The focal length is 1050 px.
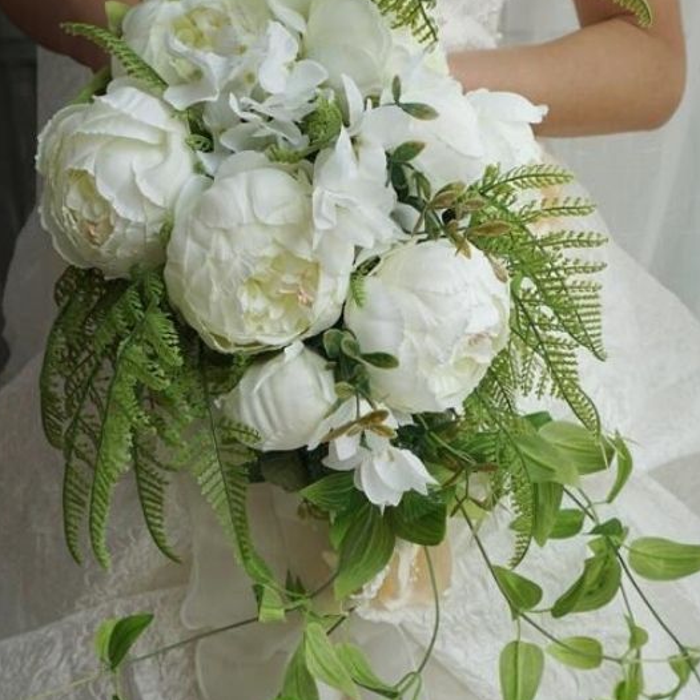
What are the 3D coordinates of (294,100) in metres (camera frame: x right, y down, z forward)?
(-0.03, -0.12, 0.51)

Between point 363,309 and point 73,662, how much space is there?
15.6 inches

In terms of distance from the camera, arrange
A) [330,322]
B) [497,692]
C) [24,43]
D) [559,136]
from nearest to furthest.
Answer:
[330,322] < [497,692] < [559,136] < [24,43]

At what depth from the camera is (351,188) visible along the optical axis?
1.58 ft

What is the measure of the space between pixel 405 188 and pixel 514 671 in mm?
279

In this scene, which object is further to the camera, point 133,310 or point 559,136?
point 559,136

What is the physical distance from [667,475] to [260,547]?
0.35m

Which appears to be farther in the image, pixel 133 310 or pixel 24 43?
pixel 24 43

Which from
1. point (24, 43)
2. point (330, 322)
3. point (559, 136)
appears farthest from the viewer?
point (24, 43)

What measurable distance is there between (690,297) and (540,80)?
0.39m

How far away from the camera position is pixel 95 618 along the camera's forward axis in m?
0.75

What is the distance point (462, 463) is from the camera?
0.57m

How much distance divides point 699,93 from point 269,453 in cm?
70

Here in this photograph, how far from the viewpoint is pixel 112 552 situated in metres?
0.76

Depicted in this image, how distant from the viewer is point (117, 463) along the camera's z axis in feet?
1.72

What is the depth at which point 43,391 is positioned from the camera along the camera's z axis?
0.60m

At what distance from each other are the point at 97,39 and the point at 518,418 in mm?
302

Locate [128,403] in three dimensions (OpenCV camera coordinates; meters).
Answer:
(-0.11, 0.03, 0.51)

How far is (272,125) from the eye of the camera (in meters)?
0.51

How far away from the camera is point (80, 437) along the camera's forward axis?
783 mm

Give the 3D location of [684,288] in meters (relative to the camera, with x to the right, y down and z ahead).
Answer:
(0.36, -0.07, 1.13)

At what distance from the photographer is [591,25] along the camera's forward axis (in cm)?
90

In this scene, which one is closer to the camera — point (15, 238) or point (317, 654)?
point (317, 654)
